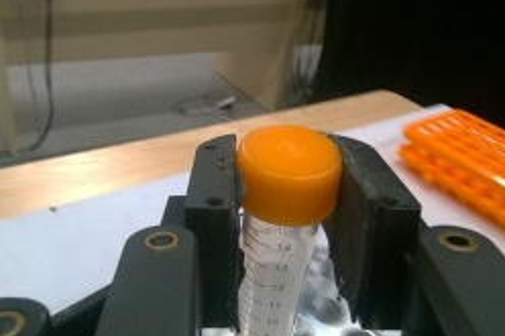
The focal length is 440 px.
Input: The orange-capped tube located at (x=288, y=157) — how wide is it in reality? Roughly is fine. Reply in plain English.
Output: Around 2 centimetres across.
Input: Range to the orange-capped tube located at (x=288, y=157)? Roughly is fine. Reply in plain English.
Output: It's roughly 10 centimetres from the lens.
